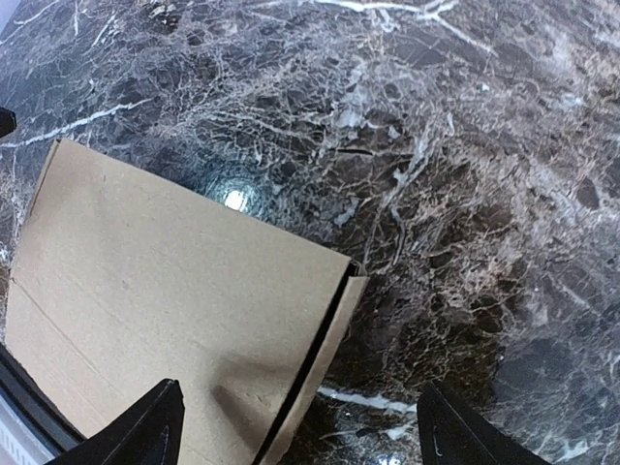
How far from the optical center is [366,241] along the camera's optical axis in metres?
0.152

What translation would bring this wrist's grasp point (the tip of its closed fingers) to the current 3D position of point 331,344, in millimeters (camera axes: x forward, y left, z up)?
(6, -9, 17)

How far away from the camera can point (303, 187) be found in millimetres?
163

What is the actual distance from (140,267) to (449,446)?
0.406ft

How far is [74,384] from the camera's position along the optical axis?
0.123 m

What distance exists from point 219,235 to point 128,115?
156mm

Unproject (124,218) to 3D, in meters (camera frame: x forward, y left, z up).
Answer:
(0.126, 0.074, 0.006)

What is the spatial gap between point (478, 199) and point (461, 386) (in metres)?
0.088

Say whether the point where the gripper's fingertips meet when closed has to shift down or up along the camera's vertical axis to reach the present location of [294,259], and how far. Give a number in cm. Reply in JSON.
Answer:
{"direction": "up", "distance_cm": 4.4}

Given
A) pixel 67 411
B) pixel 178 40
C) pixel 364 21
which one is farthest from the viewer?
pixel 178 40

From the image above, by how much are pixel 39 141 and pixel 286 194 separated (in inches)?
10.05

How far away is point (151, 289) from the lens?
0.383ft

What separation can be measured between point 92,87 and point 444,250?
0.938 ft

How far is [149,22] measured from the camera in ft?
0.719

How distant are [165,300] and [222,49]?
0.165m

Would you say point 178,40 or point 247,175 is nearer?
point 247,175

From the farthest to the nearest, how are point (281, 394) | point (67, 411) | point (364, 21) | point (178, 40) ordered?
point (178, 40), point (364, 21), point (67, 411), point (281, 394)

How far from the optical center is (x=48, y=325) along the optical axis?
0.431ft

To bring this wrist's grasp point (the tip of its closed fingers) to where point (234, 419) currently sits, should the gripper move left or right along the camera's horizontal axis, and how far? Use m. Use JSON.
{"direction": "left", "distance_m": 0.023}

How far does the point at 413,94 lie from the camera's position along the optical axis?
156 millimetres

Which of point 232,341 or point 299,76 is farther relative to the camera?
point 299,76

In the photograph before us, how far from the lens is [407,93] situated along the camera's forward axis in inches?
6.19

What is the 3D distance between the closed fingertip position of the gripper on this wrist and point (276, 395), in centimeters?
1.0

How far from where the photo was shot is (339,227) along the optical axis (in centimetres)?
15.6

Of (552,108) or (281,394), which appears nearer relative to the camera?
(281,394)

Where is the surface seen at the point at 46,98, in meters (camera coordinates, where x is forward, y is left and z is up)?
(0.245, 0.253, 0.135)

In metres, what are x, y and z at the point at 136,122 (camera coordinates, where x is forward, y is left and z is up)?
(0.200, 0.113, 0.076)
